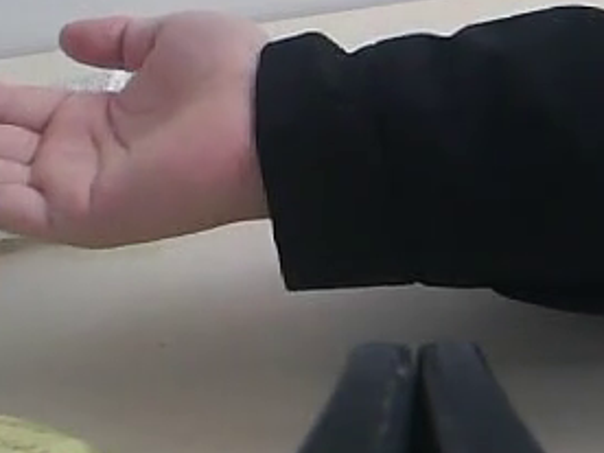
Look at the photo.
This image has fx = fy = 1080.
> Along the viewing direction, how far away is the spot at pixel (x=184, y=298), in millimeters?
About 470 millimeters from the camera.
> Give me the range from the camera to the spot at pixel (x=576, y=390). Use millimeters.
Its depth is about 380 millimeters.
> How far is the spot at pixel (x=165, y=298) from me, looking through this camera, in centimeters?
Maybe 47.2 centimeters.
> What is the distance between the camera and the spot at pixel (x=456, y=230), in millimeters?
About 321 millimeters from the camera.
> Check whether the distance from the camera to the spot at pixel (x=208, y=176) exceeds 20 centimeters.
Yes.
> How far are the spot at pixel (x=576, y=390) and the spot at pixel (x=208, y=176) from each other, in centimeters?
15.1 centimeters or so.
